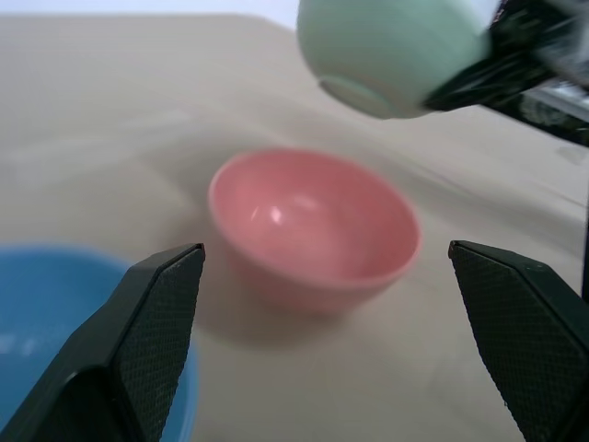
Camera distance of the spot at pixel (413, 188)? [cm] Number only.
39
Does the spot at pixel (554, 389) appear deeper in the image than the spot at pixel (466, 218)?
No.
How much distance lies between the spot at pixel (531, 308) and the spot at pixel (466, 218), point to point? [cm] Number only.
32
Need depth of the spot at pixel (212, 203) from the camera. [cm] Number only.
22
